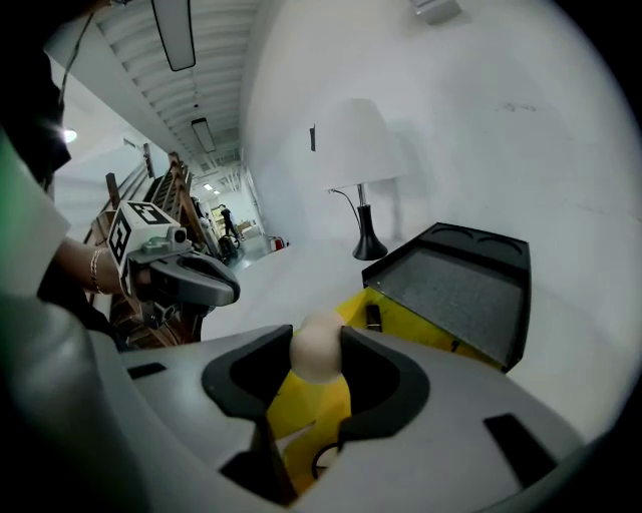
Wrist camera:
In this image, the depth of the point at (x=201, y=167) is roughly 117.6 inches.
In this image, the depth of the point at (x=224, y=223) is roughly 135.3 inches.
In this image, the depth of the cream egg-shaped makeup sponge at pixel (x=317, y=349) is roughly 3.4 inches.
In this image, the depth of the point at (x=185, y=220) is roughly 81.6 inches.
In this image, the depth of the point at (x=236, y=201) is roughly 142.5 inches.
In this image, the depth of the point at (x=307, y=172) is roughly 30.7 inches.
